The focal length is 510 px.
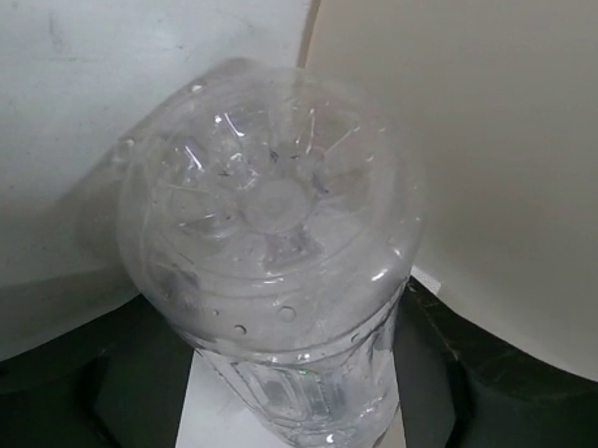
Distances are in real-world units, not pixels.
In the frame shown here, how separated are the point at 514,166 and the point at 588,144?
16 mm

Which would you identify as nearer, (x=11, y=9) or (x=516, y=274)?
(x=11, y=9)

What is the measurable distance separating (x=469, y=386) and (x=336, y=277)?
0.048m

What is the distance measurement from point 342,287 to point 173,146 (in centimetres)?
4.9

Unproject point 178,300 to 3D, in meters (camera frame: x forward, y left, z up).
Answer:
(0.113, 0.026, -0.017)

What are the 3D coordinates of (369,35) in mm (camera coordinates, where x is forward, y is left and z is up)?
(129, -18, 48)

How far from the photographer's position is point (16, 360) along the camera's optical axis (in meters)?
0.082

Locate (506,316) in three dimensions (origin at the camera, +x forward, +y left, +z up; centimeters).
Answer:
(13.6, -5.6, -2.5)

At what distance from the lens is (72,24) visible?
3.37 inches

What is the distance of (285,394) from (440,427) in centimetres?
5.6

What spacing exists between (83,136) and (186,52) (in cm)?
2.8

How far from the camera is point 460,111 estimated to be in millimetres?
120

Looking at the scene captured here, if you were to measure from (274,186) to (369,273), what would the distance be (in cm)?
3.0

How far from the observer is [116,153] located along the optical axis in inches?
4.19

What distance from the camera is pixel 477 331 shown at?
9.5cm

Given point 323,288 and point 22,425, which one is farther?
point 323,288

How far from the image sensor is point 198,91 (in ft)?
0.385

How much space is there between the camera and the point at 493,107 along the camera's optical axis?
0.379 feet

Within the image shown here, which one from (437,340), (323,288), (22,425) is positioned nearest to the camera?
(22,425)

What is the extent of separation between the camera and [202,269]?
0.113m

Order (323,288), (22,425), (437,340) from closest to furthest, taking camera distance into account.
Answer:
(22,425)
(437,340)
(323,288)

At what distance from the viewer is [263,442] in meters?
0.297

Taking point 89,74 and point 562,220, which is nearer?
point 89,74
